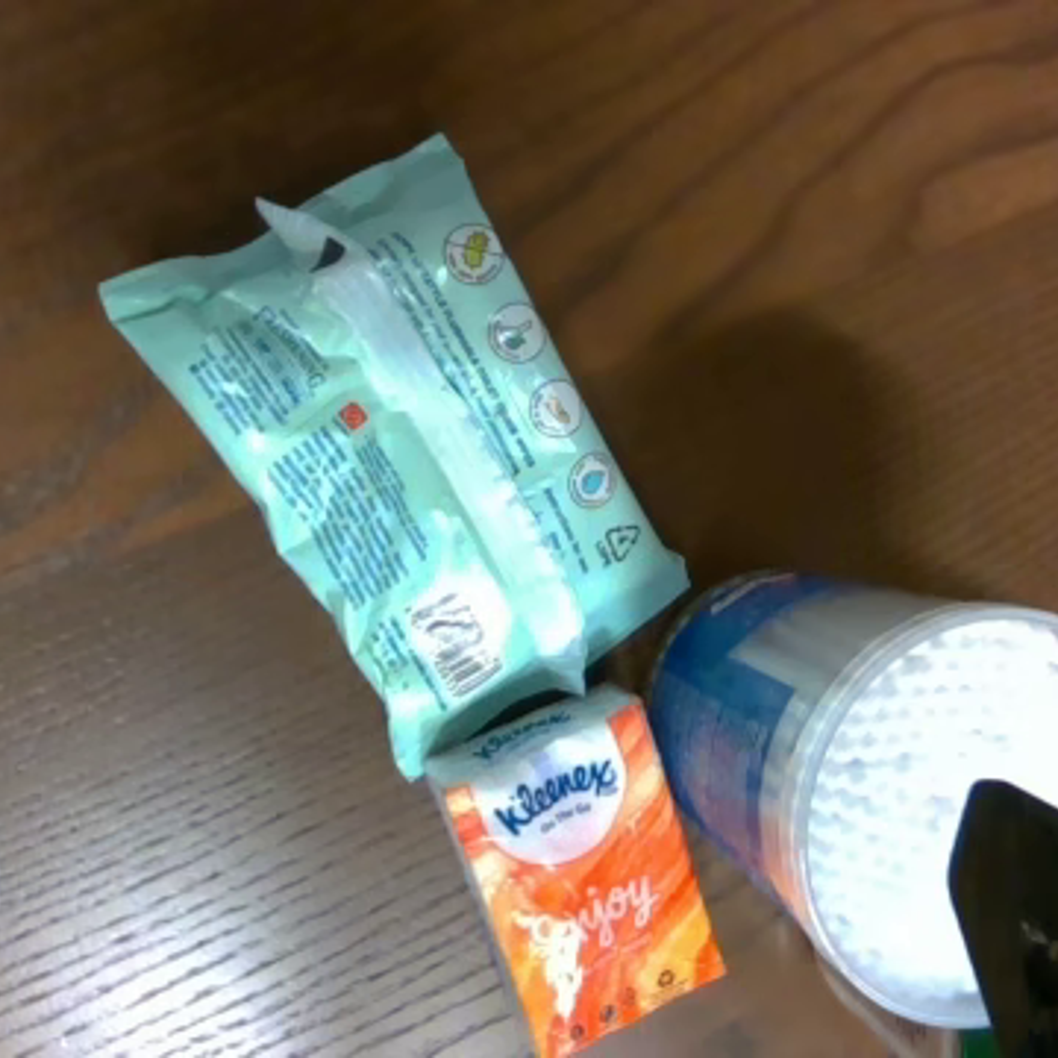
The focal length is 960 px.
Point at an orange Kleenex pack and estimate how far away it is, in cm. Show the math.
Pixel: (553, 783)
Edges: (485, 908), (680, 834)
Size in pixels = √((680 - 485)² + (908 - 834)²) = 209 px
True size ≈ 4.9 cm
Distance = focal length × true size / size in pixels = 960 × 4.9 / 209 = 22.5 cm
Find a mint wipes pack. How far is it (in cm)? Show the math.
Pixel: (342, 342)
Edges: (265, 203), (535, 691)
Size in pixels = √((535 - 265)² + (691 - 203)²) = 558 px
True size ≈ 12.6 cm
Distance = focal length × true size / size in pixels = 960 × 12.6 / 558 = 21.7 cm
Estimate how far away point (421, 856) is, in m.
0.24
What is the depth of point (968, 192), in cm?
25.6
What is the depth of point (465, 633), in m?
0.22
